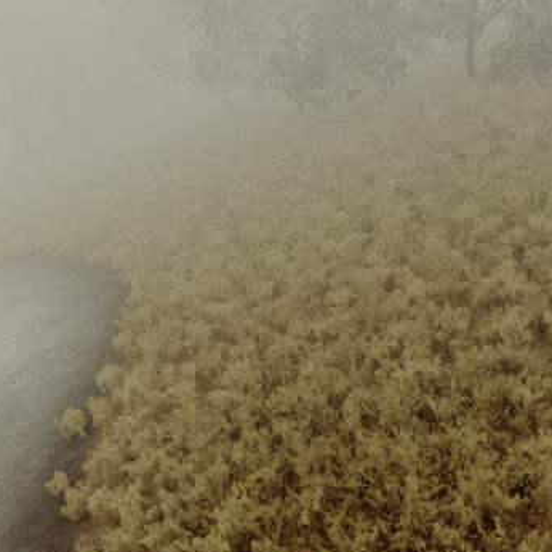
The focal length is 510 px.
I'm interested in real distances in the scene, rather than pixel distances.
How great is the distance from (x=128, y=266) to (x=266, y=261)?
5.14 meters

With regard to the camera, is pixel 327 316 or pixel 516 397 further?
pixel 327 316

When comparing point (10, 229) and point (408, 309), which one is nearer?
point (408, 309)

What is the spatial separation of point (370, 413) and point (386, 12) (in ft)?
72.5

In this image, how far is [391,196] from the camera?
1382 centimetres

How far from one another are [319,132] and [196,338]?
700 inches

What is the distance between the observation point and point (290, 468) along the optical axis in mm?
6060

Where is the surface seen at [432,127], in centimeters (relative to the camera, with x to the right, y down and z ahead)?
(545, -515, 1891)

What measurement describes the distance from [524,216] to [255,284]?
5421 mm

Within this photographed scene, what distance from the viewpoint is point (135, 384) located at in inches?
315

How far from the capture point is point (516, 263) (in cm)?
907

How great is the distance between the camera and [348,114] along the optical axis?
2632 centimetres

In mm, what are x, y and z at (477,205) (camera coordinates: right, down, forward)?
(4258, -1451, 11363)

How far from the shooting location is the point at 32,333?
41.7ft

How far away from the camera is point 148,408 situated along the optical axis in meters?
7.85

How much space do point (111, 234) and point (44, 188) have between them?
18.5 meters

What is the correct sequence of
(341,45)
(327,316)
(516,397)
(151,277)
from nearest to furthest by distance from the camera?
(516,397)
(327,316)
(151,277)
(341,45)

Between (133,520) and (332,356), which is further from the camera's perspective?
(332,356)

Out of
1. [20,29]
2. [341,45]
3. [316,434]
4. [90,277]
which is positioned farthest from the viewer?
[20,29]

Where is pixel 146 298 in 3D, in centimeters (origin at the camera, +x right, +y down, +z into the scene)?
(-307, 55, 1186)
